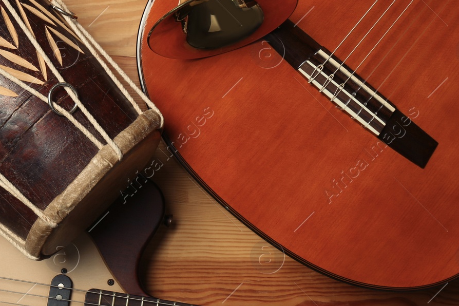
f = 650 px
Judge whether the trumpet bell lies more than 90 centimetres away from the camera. No.
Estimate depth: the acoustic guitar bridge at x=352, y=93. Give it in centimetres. It's 52.2 centimetres away.
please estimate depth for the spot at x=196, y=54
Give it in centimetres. 53.3 centimetres from the camera.
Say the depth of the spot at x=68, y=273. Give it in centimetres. 53.8 centimetres from the camera.
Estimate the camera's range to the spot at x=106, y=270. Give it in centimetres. 54.3 centimetres, roughly.
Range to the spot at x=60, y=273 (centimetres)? It's roughly 53.7 centimetres from the lens.
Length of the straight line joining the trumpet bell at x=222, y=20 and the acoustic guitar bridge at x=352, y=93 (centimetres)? Roughly 12.0 centimetres.
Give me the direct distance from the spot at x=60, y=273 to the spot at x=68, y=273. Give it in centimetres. The distance is about 0.6 centimetres.
